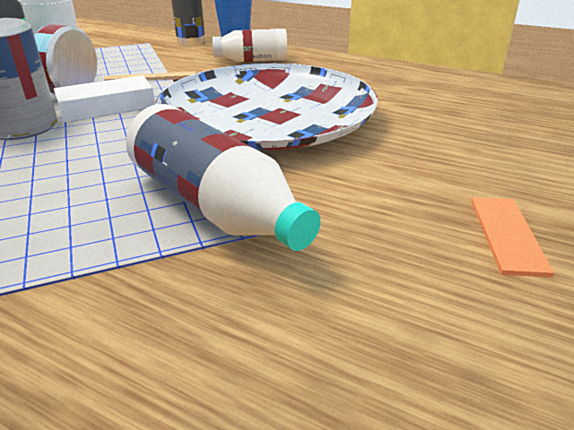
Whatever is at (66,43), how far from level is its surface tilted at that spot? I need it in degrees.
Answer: 90 degrees
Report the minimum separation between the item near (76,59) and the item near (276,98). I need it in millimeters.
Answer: 129 mm
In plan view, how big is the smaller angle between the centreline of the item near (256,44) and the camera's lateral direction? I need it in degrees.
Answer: 5 degrees
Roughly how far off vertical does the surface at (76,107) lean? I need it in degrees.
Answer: 0 degrees
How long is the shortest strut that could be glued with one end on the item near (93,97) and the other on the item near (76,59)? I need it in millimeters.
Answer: 12 mm
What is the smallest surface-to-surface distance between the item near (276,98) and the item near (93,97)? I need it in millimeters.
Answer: 18 mm
